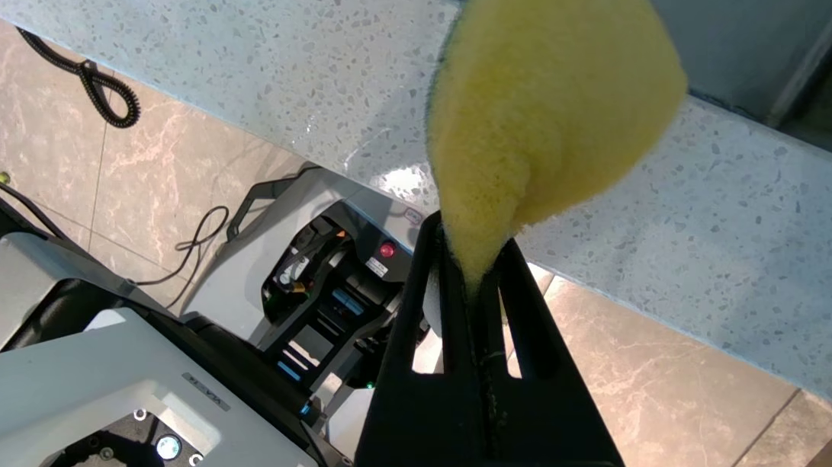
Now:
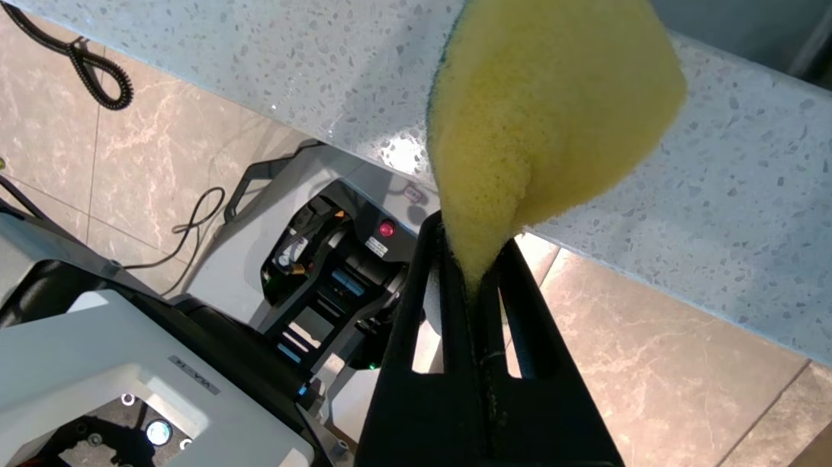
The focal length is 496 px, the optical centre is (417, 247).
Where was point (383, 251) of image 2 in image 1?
[383, 271]
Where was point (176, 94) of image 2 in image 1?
[182, 113]
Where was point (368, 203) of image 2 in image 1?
[369, 224]
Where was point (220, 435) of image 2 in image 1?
[231, 451]
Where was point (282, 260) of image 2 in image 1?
[283, 278]
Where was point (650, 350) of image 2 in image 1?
[644, 373]
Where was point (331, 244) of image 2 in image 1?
[332, 264]
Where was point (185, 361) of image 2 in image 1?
[198, 378]
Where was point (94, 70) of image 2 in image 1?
[103, 89]
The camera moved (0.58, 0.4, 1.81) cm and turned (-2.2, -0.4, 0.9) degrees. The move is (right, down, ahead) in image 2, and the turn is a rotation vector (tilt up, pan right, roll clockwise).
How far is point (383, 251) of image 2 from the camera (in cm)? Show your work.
In image 1: (383, 271)
Lens distortion: small
Corrected for the turn = (383, 271) rotated by (2.2, 0.4, -0.9) degrees = (387, 252)
Parallax in x = 387 - 383 = 4 px, too small to triangulate
Estimated depth ≈ 95.1 cm
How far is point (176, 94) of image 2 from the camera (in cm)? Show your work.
In image 1: (182, 113)
Lens distortion: small
Corrected for the turn = (182, 113) rotated by (2.2, 0.4, -0.9) degrees = (181, 97)
Parallax in x = 181 - 176 = 5 px, too small to triangulate
Estimated depth ≈ 121.9 cm
